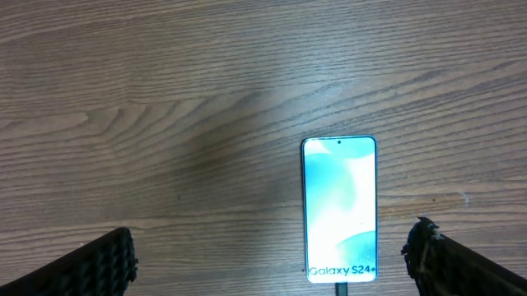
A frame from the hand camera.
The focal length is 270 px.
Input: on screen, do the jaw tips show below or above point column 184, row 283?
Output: above
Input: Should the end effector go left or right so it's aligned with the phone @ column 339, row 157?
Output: right
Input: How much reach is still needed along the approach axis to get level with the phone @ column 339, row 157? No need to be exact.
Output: around 17 cm
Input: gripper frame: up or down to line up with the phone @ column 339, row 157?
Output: down
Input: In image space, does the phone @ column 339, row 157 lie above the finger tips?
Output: yes
